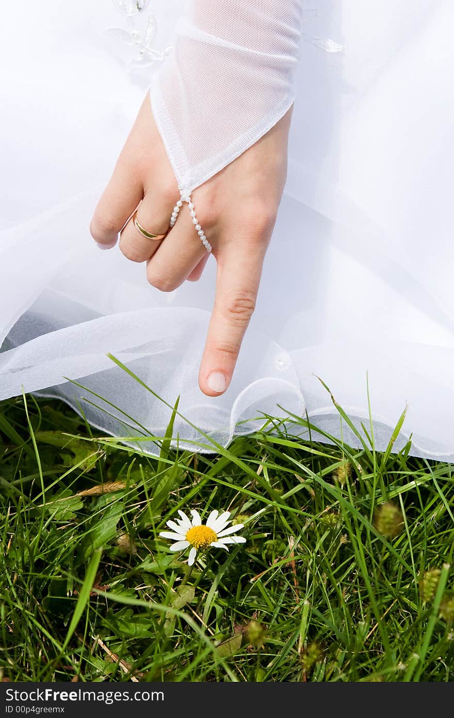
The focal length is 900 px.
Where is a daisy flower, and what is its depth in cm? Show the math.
Location: (201, 533)
Endpoints: (160, 535), (242, 527)
Span in pixels = sqrt((242 - 160)**2 + (535 - 527)**2) = 82 px
Actual span ~ 4.2 cm
Depth = focal length * actual span / span in pixels = 900 * 4.2 / 82 = 46.1 cm
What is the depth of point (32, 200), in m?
0.496
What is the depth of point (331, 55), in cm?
51.0
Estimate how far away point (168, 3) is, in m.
0.508
